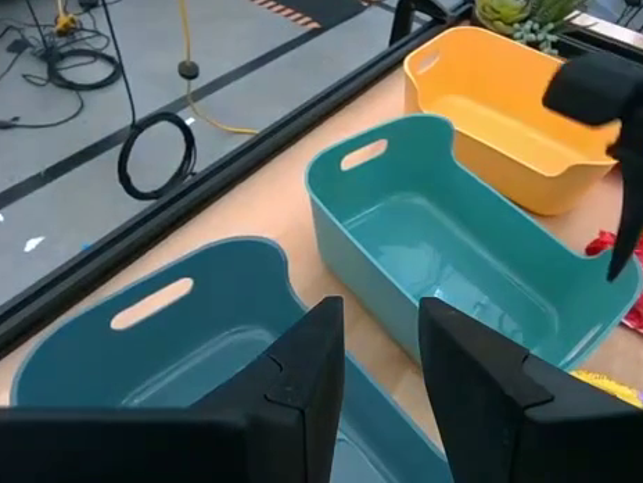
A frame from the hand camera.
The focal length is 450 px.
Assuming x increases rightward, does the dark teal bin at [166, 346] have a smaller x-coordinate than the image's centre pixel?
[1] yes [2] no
1
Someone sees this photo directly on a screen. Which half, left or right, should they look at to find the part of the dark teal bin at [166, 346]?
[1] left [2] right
1
